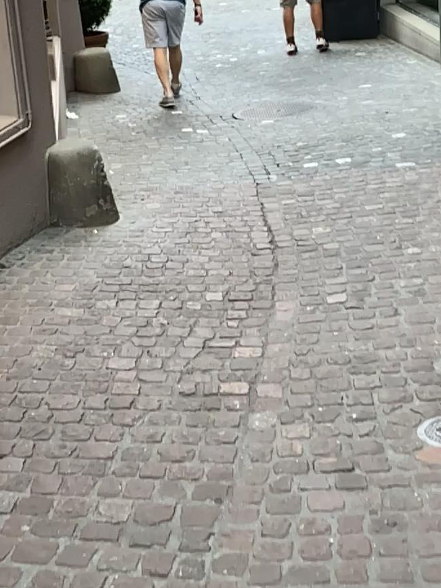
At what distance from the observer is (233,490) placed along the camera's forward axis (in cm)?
313

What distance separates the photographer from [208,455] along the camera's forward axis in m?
3.33

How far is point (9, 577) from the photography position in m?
2.75

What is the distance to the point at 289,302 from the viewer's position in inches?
178

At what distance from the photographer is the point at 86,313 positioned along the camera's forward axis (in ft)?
14.8

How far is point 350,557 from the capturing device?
9.11ft

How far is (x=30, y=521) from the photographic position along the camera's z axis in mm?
2983
